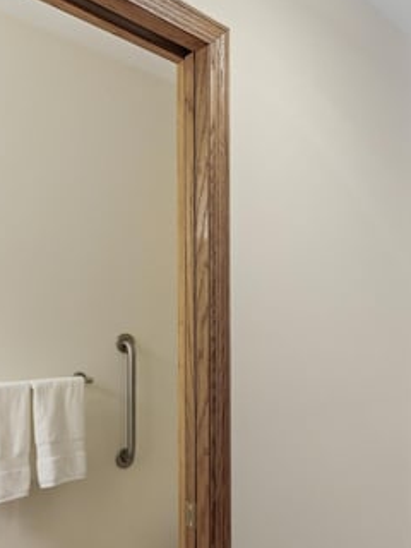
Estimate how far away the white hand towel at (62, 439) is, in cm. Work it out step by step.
Opposite edges: (58, 377), (60, 485)
True span ~ 38.0 cm
Span in pixels = sqrt((60 - 58)**2 + (485 - 377)**2) = 108 px
Focal length ~ 540 px
Distance from the camera = focal length * true span / span in pixels = 540 * 38.0 / 108 = 190.0 cm
